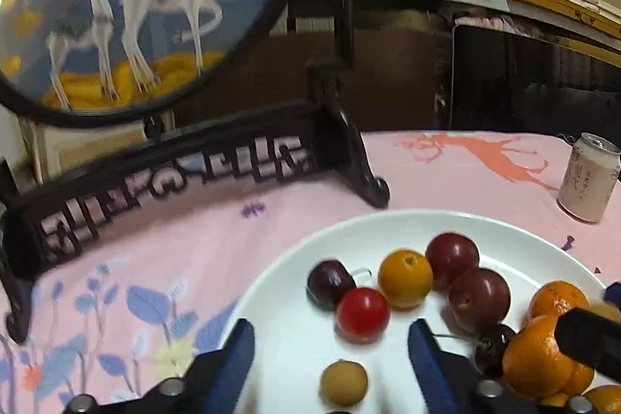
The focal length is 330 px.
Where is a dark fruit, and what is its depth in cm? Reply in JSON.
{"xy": [328, 283], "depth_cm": 19.2}
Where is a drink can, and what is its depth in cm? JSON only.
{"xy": [594, 168], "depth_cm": 25.3}
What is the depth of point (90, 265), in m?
0.245
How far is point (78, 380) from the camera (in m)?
0.161
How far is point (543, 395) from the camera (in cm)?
11.5
